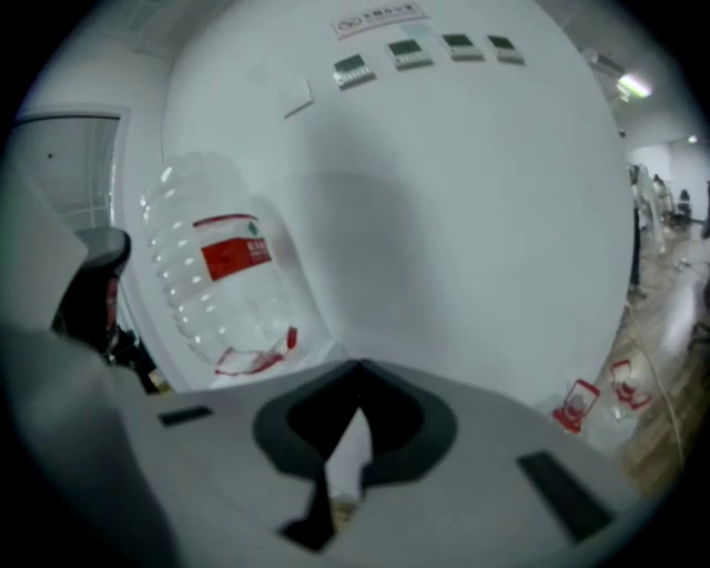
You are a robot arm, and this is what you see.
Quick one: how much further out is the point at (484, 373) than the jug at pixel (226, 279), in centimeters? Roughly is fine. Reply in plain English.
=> The distance from the camera to the point at (484, 373) minus the distance to the jug at pixel (226, 279) comes out to 11 cm.
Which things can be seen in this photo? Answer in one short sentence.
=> There is a large clear plastic bottle, more clear containers with red handles, a pale wall with a sign and switch panels, a ceiling light, a wooden-looking floor and the gripper.
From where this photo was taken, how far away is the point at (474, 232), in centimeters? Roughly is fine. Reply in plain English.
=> From the viewpoint of this photo, the point at (474, 232) is 28 cm away.
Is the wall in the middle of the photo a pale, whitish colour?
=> Yes, it is.
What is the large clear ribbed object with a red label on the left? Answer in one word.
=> Bottle
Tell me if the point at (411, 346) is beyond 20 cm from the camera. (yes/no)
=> Yes.
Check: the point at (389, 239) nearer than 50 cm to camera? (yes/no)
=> Yes.
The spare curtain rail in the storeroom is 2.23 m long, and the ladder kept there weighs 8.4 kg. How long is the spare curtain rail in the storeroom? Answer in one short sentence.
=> The spare curtain rail is 2.23 m long.
